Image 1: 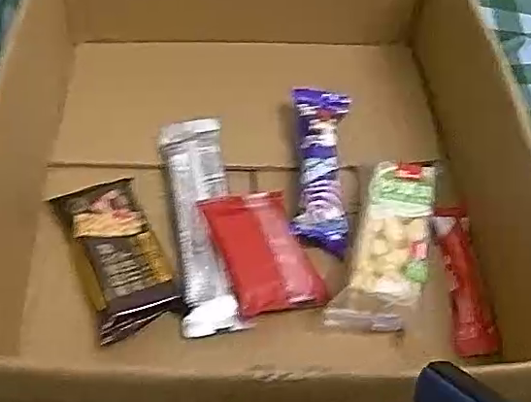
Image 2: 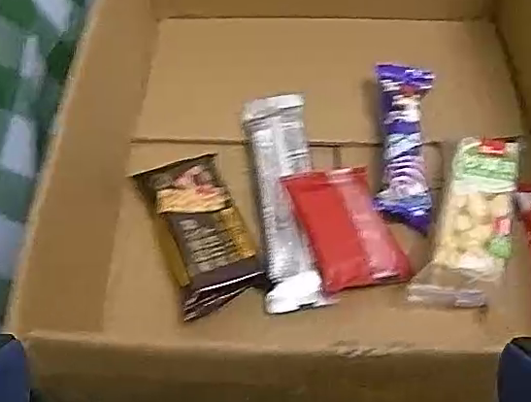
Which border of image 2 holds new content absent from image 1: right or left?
left
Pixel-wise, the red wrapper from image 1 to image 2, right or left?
right
